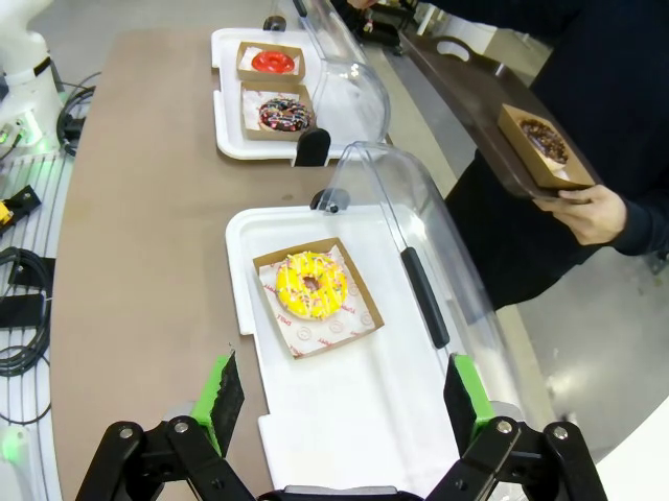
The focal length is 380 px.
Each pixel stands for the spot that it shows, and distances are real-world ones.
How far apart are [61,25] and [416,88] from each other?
2773 mm

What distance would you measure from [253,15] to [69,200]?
8.304 feet

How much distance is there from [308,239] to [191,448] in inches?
18.31

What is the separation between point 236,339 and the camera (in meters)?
0.451

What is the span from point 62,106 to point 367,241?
80.2cm

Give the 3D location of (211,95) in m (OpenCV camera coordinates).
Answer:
(-0.241, -0.321, 0.666)

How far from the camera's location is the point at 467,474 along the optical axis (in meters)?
0.070

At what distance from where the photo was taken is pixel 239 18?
2.273 m

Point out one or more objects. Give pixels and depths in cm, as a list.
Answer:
- yellow donut (310, 285): 48.1 cm

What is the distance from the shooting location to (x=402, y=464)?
41.6 centimetres

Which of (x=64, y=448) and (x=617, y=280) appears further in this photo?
(x=617, y=280)

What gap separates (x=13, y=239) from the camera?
0.549 m

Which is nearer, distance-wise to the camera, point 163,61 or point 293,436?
point 293,436

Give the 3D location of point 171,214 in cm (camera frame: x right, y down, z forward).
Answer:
(-23.6, -6.5, 51.3)

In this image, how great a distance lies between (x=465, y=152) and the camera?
237.0cm

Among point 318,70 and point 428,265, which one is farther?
point 318,70

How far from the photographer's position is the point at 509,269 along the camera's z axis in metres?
0.680

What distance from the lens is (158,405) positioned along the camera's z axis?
0.382 m
